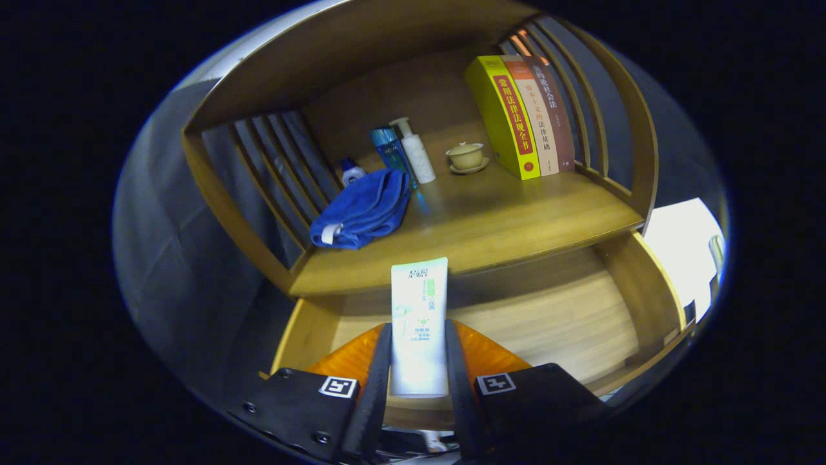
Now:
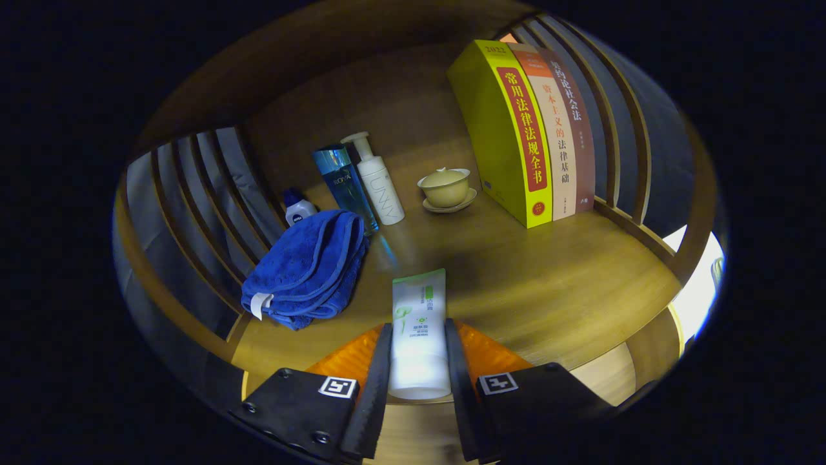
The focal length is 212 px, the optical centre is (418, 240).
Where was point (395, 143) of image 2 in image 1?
[429, 125]
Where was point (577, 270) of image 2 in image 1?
[552, 202]
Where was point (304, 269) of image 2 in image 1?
[370, 202]
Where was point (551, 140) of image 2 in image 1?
[533, 121]
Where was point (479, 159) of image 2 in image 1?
[490, 137]
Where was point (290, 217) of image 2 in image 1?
[346, 179]
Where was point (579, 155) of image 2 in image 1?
[557, 131]
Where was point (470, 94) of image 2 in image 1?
[479, 91]
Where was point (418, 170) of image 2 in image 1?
[446, 144]
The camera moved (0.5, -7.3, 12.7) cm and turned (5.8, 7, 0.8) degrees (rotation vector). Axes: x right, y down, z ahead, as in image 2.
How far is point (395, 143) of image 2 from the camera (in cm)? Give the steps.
Same point in image 1: (429, 125)
Lens distortion: too large to triangulate
Depth by eye ≈ 33.3 cm
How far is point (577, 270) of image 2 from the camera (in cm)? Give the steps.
Same point in image 1: (552, 202)
Lens distortion: too large to triangulate
Depth by eye ≈ 16.5 cm
